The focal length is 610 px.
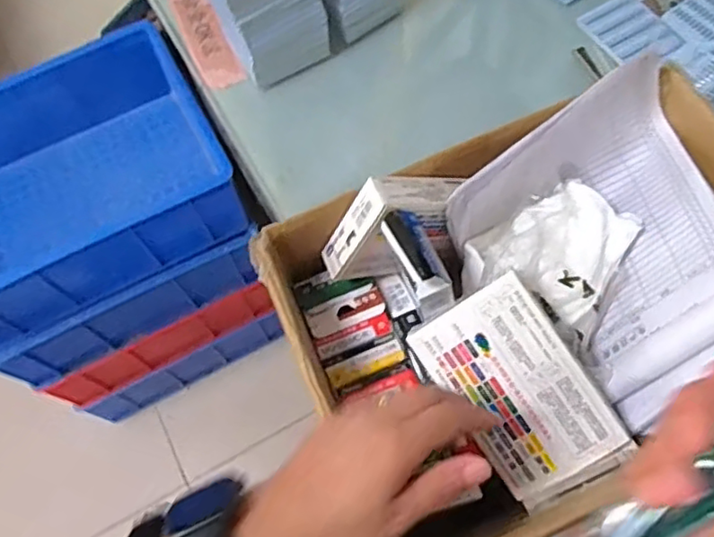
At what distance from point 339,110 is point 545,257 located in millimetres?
497

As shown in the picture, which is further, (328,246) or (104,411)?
(104,411)

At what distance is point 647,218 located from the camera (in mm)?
501

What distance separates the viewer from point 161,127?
3.686 feet

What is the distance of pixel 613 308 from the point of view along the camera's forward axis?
0.49 m

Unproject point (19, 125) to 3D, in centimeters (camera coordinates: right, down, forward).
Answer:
(-56.9, -24.2, 104.3)

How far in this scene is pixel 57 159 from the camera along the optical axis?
1.07m

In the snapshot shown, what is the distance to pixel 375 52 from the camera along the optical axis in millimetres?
881

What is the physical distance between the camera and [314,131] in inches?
34.99

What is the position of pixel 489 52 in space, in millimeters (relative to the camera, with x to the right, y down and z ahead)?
(336, -550, 1546)

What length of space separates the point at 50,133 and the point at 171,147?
21.0cm

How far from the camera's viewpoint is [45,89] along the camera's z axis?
3.355ft

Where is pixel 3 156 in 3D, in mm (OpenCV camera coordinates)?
(-604, -193, 1059)

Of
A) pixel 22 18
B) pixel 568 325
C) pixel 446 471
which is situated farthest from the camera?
pixel 22 18

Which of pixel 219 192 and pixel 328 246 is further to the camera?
pixel 219 192

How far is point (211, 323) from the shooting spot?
1264 millimetres

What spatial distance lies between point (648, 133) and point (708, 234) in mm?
122

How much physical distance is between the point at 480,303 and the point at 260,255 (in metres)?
0.17

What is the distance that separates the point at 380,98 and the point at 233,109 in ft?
0.69

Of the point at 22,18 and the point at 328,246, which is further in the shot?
the point at 22,18

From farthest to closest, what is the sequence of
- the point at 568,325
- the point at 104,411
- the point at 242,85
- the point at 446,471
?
the point at 104,411
the point at 242,85
the point at 568,325
the point at 446,471

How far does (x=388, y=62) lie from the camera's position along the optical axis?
2.901 feet

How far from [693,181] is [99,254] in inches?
29.80
